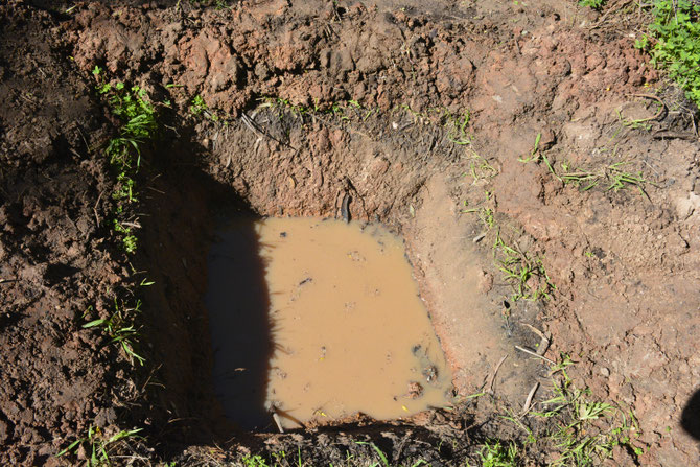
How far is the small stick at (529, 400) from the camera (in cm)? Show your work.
Endpoints: (537, 382), (522, 415)
Real size ≈ 24.4 cm
Size in the image = √((537 - 522)² + (415 - 382)²) = 36 px
Focal length ≈ 470 px
Depth = focal length · real size / size in the image = 470 · 24.4 / 36 = 318.6 cm
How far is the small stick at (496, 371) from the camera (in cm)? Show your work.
Endpoints: (505, 355), (487, 392)
Real size ≈ 29.6 cm
Size in the image = √((505 - 487)² + (392 - 355)²) = 41 px
Depth = focal length · real size / size in the image = 470 · 29.6 / 41 = 339.3 cm
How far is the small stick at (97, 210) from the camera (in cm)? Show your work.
Endpoints: (102, 190), (96, 227)
Real size ≈ 24.5 cm
Size in the image = √((102 - 96)² + (227 - 190)²) = 37 px
Depth = focal length · real size / size in the image = 470 · 24.5 / 37 = 311.2 cm
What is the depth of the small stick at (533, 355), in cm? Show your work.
Endpoints: (514, 345), (556, 364)
Real size ≈ 31.6 cm
Size in the image = √((556 - 514)² + (364 - 345)²) = 46 px
Depth = focal length · real size / size in the image = 470 · 31.6 / 46 = 322.9 cm
